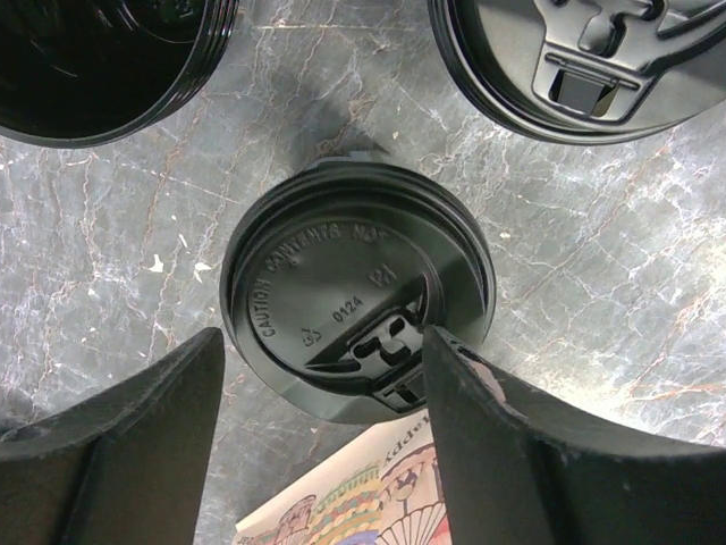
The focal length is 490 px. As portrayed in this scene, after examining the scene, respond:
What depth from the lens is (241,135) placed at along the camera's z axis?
0.751 ft

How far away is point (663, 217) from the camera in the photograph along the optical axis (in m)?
0.245

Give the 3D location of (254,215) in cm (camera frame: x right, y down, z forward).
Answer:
(-3.3, -1.7, 14.5)

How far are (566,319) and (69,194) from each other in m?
0.271

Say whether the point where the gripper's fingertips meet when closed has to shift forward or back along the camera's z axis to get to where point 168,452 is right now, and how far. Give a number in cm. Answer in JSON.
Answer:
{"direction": "back", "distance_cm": 5.5}

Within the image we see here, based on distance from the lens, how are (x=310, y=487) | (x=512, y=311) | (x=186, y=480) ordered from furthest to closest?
(x=310, y=487) > (x=512, y=311) > (x=186, y=480)

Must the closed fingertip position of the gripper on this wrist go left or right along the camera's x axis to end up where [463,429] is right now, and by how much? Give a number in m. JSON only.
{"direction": "right", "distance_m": 0.034}

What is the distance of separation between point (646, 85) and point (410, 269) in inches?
2.86

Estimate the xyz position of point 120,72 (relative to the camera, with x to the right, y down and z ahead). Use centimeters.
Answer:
(-8.3, -6.8, 16.1)

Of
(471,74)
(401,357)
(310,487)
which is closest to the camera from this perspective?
(471,74)

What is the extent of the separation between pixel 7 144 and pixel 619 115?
26.4 centimetres

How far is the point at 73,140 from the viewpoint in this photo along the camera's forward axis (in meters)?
0.117

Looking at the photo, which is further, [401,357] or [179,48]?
[179,48]

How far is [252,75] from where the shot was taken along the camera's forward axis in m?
0.217

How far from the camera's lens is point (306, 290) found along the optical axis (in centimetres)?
14.8

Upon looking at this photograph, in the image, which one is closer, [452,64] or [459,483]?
[459,483]

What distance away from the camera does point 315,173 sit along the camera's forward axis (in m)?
0.145

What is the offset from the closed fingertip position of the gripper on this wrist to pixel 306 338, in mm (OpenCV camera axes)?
(-5, 2, 7)

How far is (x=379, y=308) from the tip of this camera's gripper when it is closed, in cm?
2.0

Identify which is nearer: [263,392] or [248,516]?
[263,392]

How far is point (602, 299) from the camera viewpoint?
0.266 metres

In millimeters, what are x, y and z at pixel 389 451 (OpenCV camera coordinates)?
(15, 103, 283)

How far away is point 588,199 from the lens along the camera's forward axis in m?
0.241

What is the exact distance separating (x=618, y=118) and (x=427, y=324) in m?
0.074

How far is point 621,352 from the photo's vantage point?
0.280 meters

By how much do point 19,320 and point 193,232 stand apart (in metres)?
0.131
